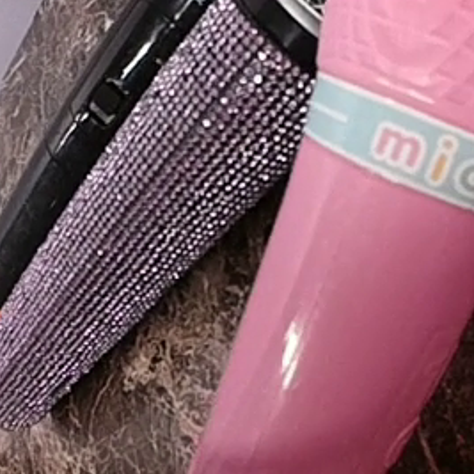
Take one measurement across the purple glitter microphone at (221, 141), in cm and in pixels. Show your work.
Physical size ≈ 3.9 cm
Edge pixels: (148, 91), (278, 180)
Size in the image = √((278 - 148)² + (180 - 91)²) = 158 px
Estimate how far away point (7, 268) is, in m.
0.22
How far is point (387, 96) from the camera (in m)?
0.08
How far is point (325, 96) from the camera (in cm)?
8.3
